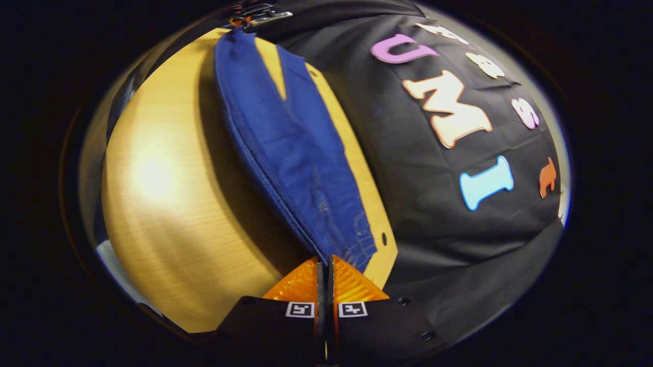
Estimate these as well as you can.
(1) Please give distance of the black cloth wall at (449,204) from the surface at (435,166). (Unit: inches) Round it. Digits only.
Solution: 7
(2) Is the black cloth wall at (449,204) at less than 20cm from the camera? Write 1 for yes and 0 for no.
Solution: 0
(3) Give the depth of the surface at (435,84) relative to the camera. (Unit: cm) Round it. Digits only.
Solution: 42
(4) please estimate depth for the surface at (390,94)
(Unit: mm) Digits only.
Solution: 529
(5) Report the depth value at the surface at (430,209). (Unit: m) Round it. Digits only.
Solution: 0.56
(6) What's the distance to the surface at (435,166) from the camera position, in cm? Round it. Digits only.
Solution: 52
